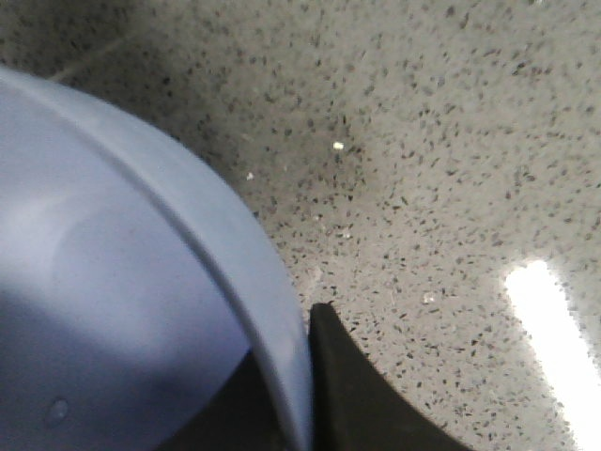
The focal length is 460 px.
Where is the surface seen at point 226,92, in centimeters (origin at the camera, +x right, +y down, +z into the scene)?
(-2.9, -4.6, 17.3)

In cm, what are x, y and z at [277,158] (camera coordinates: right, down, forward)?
(-1.0, -2.2, 17.7)

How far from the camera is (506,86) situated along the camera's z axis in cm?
17.0

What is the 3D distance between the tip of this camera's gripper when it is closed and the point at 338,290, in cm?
6.9

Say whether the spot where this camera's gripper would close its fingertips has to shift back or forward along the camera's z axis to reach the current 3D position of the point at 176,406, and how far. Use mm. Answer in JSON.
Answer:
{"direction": "forward", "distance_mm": 34}

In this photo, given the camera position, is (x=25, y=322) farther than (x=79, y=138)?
Yes

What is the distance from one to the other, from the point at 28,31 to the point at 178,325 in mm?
121

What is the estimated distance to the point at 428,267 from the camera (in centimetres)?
18.2

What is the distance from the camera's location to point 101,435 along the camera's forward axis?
152 mm

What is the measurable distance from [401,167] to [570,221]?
0.07m

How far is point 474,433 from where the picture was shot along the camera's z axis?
0.19 m

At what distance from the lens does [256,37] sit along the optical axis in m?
0.17

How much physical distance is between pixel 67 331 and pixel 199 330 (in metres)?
0.05

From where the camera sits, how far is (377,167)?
177 millimetres

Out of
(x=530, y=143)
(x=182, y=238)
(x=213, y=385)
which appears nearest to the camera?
(x=182, y=238)

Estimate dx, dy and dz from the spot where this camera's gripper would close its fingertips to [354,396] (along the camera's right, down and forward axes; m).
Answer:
(0.007, -0.003, -0.043)

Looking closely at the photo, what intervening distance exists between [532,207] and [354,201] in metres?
0.07

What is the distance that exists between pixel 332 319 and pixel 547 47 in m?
0.13

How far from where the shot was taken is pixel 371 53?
17.2 centimetres

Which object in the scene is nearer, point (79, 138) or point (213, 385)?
point (79, 138)

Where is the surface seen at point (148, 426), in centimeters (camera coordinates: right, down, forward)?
(-5.0, 6.8, 15.1)

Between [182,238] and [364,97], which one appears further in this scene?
[364,97]

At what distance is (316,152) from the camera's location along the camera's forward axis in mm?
177

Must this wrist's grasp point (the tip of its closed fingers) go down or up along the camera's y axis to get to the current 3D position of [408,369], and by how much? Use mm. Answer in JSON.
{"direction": "down", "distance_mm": 31}

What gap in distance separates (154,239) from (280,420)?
9.1 cm

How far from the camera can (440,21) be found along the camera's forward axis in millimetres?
169

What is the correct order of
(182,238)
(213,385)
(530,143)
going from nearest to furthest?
1. (182,238)
2. (213,385)
3. (530,143)
